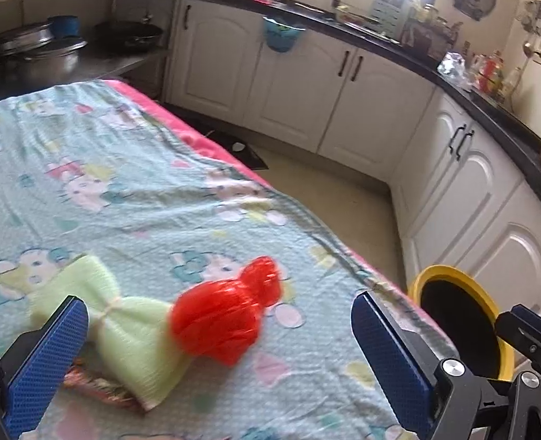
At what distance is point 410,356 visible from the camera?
3.14 inches

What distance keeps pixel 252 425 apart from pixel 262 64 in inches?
56.55

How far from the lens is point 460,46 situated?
145.5cm

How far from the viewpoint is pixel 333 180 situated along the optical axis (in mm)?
1661

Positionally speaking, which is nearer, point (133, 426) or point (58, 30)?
point (133, 426)

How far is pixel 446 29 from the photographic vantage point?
1430 mm

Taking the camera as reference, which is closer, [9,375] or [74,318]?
[9,375]

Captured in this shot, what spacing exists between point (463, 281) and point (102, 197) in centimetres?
62.3

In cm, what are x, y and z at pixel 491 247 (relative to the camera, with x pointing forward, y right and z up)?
(70.1, 58.5, -7.2)

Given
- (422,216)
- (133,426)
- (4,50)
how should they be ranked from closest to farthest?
(133,426) < (4,50) < (422,216)

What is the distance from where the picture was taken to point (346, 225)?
1.420 meters

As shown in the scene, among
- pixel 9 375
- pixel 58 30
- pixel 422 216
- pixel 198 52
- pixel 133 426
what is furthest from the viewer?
pixel 198 52

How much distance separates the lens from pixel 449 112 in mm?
1126

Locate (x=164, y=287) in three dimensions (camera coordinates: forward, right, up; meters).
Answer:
(0.286, -0.097, -0.063)

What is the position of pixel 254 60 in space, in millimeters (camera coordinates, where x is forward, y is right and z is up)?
(1357, -51, 723)

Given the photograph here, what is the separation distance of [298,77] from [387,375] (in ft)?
4.811

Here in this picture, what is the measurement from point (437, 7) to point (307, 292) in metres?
1.958

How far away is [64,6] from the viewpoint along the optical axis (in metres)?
0.926

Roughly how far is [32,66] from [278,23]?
0.924 m

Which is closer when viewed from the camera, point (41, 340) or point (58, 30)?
point (41, 340)

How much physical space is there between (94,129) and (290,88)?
3.788 feet

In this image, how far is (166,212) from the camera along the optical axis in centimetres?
35.5

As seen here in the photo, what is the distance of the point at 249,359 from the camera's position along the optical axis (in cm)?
26.3
